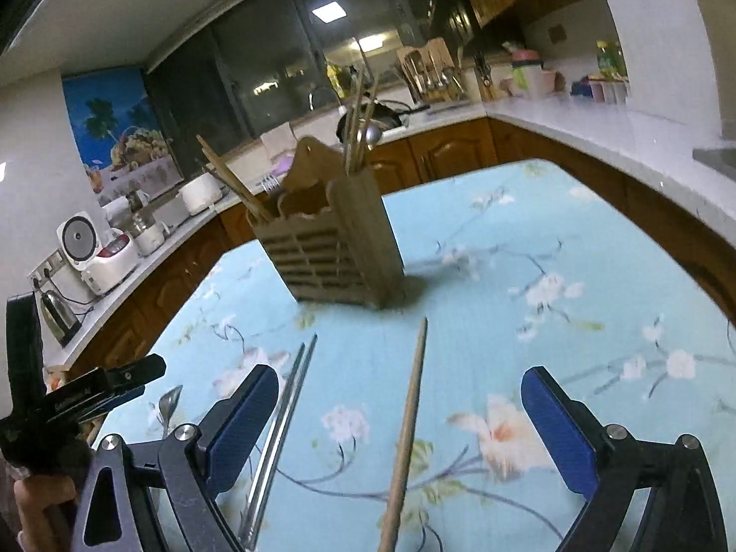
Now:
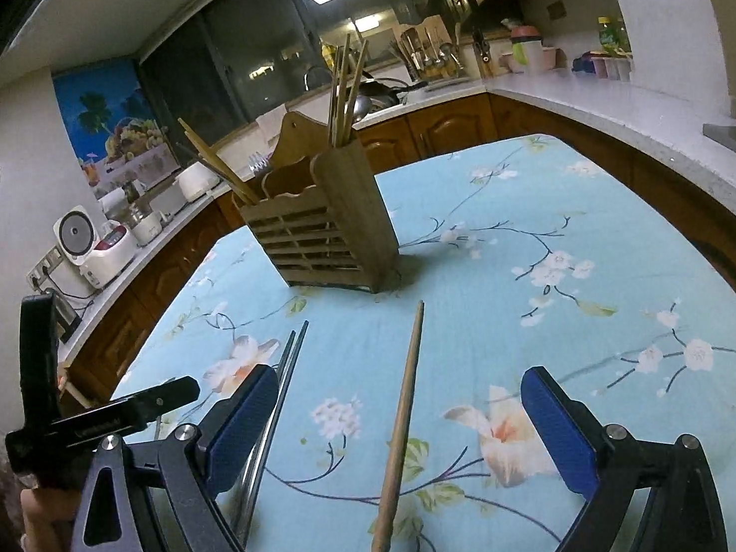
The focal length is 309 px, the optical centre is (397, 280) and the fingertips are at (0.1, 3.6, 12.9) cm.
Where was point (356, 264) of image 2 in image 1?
[364, 283]
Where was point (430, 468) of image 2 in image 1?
[434, 466]
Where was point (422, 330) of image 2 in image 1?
[426, 344]
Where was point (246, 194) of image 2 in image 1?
[260, 213]
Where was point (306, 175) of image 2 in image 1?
[320, 198]
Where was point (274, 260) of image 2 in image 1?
[285, 277]
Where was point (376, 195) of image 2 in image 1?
[384, 219]
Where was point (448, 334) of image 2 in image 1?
[450, 348]
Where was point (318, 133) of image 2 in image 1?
[331, 159]
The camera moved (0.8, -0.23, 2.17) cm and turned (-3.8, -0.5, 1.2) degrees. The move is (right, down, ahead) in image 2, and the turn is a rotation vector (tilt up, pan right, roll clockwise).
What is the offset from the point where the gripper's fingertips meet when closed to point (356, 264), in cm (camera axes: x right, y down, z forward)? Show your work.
Same point in image 1: (364, 283)
Lens distortion: small
Without the rotation = (364, 283) rotated by (3.8, 0.5, -1.2) degrees = (367, 263)
Disparity in x = 367 − 356 = 11 px
Pixels from centre = 367 − 397 = -30 px
Depth = (focal length × move right − pixels from centre × move ahead) ÷ disparity = (309 × 0.8 − (-30) × 2.17) ÷ 11 = (247.2 − (-65.1)) ÷ 11 = 312.3 ÷ 11 = 28.4 cm
Right of the camera = (x − centre x) × depth ÷ focal length = (356 − 397) × 28.4 ÷ 309 = -3.8 cm
Down from the camera = (y − centre y) × depth ÷ focal length = (264 − 280) × 28.4 ÷ 309 = -1.5 cm
From the fingertips = (right, down, depth) − fingertips = (-3.8, -1.5, 28.4) − (0.1, 3.6, 12.9) = (-3.9, -5.1, 15.5) cm
Between the fingers? no
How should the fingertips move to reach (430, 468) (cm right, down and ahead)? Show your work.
Same point in image 1: (434, 466)
Lens distortion: significant, but it mostly cancels in the depth
Without the rotation = (434, 466) rotated by (3.8, 0.5, -1.2) degrees = (439, 439)
Disparity in y = 439 − 468 = -29 px
Pixels from centre = 439 − 280 = 159 px
Depth = (focal length × move down − pixels from centre × move ahead) ÷ disparity = (309 × (-0.23) − 159 × 2.17) ÷ (-29) = (-71.07 − 345.03) ÷ (-29) = -416.1 ÷ (-29) = 14.3 cm
Right of the camera ≈ 1.8 cm
Down from the camera ≈ 10.2 cm
From the fingertips = (right, down, depth) − fingertips = (1.8, 10.2, 14.3) − (0.1, 3.6, 12.9) = (1.7, 6.6, 1.4) cm
Between the fingers? no
